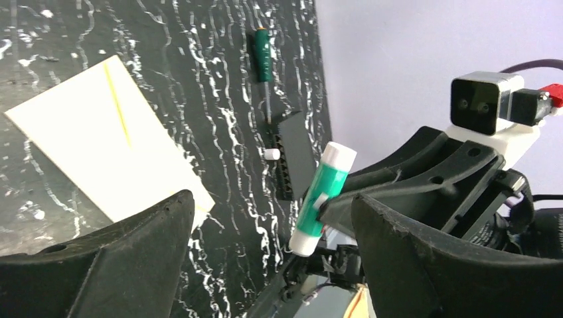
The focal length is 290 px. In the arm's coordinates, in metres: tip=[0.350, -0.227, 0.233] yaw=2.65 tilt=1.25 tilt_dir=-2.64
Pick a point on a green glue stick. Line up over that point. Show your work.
Green glue stick: pixel (338, 156)
Where the gripper would land: (73, 186)
Error right in the picture ≈ 0.040 m
Error up in the picture ≈ 0.023 m
Picture right, in the arm's axes = (cos(yaw), sin(yaw)) = (cos(2.65), sin(2.65)) = (-0.882, 0.472)
Picture up, in the arm's axes = (-sin(yaw), cos(yaw)) = (-0.472, -0.882)
Move = error right * picture right + error up * picture up = 0.040 * (-0.882, 0.472) + 0.023 * (-0.472, -0.882) = (-0.046, -0.001) m
Goal = tip + move = (0.350, -0.227) + (-0.046, -0.001) = (0.304, -0.228) m
Distance to move = sqrt((-0.046)^2 + (-0.001)^2) = 0.046 m
Already lined up (within 0.02 m)? 0.046 >= 0.02, so no
